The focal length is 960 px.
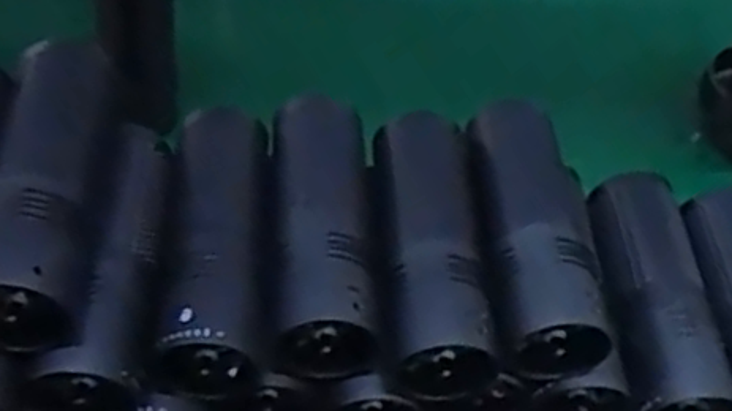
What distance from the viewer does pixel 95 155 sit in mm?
494

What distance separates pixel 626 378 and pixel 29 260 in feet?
1.053

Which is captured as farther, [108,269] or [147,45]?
[147,45]

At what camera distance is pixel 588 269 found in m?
0.520

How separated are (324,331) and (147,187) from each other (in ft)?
0.403

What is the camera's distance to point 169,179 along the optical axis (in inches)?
20.61

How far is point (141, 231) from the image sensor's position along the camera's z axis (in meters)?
0.493

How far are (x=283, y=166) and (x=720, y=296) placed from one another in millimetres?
274

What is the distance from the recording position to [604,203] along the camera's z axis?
24.38 inches

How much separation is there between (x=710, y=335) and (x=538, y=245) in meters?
0.127

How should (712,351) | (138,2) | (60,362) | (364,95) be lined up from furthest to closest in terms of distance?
(364,95) > (138,2) > (712,351) > (60,362)

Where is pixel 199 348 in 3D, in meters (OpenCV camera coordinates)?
(-0.081, 0.070, 0.465)

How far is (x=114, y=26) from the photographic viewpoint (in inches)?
26.97

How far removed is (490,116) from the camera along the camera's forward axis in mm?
597

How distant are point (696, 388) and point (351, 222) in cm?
20.8

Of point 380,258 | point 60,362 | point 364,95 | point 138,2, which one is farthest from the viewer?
point 364,95

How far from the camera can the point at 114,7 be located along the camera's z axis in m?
0.664

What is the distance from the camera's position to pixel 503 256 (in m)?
0.511

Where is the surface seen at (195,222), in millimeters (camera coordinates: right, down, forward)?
(-90, 9, 505)

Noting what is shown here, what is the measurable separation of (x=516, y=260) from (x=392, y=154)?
92mm

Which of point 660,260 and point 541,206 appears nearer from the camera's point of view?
point 541,206

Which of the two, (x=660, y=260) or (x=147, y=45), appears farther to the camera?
(x=147, y=45)

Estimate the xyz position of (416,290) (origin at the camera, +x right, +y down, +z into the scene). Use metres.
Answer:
(0.025, 0.043, 0.485)
